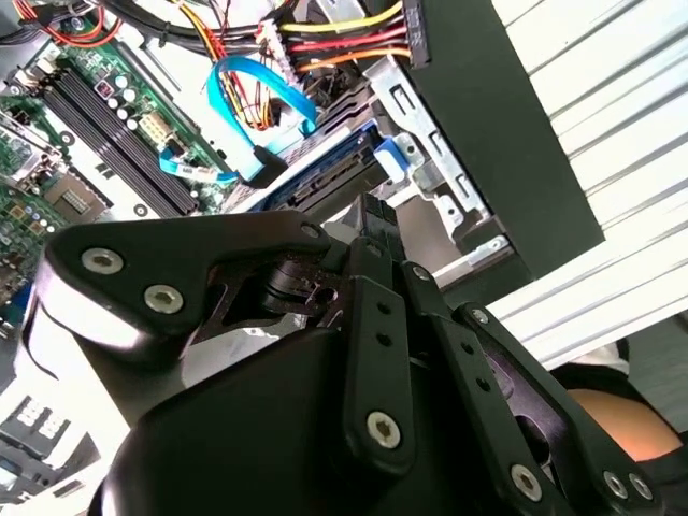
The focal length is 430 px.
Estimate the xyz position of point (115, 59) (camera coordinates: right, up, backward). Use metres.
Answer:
(-0.161, 0.139, -0.298)

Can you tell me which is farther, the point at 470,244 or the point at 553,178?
the point at 470,244

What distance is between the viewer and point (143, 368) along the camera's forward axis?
7.0cm

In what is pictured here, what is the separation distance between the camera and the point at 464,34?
0.148 meters

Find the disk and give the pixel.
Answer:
(328, 181)

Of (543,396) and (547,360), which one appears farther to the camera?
(547,360)

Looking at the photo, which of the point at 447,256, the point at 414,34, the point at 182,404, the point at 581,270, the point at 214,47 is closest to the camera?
the point at 182,404

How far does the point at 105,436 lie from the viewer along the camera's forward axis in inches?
2.60

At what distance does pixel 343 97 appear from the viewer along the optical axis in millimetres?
278

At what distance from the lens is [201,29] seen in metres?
0.243

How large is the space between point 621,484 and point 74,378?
0.103 meters

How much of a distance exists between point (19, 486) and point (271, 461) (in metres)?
0.386

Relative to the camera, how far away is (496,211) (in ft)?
0.596

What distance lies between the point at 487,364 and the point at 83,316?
8.0 centimetres

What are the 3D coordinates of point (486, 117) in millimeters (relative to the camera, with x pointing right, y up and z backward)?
(55, 53, -162)

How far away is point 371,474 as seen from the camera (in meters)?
0.060

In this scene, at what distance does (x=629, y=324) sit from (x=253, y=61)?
1.429 ft

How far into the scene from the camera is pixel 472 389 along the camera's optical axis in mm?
83
